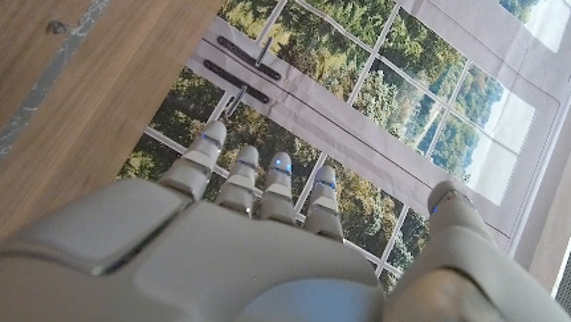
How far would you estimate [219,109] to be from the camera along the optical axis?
20.72 inches

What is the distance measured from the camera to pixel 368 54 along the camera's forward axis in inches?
22.16

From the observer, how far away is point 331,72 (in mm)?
552

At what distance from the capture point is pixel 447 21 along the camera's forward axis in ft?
1.918

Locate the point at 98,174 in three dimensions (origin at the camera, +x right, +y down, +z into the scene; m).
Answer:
(-0.246, 0.015, 0.437)

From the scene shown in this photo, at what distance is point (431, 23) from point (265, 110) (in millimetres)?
393

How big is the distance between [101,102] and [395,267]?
20.84 inches

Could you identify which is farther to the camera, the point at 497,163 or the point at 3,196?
the point at 497,163

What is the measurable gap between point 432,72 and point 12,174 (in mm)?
638

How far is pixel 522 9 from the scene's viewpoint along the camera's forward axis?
0.605 m

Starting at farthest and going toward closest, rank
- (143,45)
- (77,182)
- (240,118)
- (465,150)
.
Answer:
(465,150) > (240,118) > (77,182) > (143,45)

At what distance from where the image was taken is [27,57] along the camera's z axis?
0.748 ft

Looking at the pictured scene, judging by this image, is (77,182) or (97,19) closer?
(97,19)

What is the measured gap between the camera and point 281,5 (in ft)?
1.796

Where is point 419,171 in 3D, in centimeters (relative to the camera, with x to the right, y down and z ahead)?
(27.5, 2.0, 57.1)

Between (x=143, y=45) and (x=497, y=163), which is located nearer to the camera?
(x=143, y=45)

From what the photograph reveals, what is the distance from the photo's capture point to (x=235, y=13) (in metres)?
0.537

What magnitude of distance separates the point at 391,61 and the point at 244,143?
32.8 cm

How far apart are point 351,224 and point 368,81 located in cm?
26.0

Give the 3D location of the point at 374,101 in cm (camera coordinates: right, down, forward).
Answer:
(17.8, -10.9, 56.1)

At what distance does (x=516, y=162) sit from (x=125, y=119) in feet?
2.445

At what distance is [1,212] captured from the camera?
29.6 cm

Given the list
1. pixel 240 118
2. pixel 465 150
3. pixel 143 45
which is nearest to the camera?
pixel 143 45
